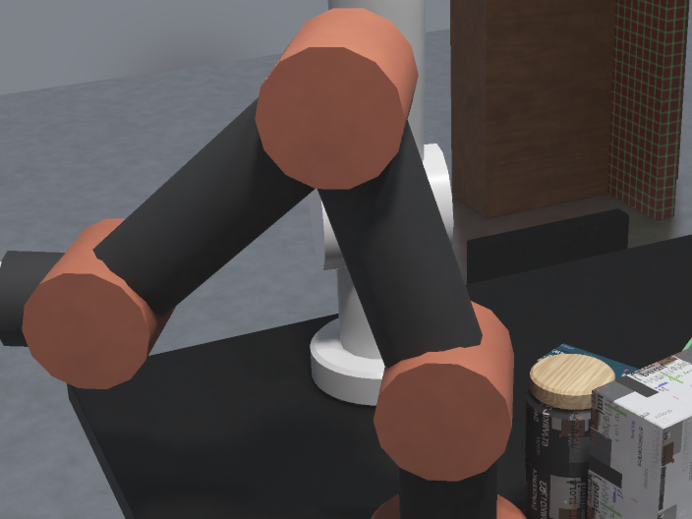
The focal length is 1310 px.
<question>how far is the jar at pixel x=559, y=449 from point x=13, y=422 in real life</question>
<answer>210.5 centimeters</answer>
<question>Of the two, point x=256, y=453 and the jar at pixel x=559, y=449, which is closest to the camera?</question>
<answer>The jar at pixel x=559, y=449</answer>
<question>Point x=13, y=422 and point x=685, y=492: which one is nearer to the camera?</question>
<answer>Point x=685, y=492</answer>
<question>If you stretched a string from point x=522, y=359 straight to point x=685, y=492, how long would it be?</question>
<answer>39.1 centimeters</answer>
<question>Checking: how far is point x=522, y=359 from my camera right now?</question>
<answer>124.0 centimeters</answer>
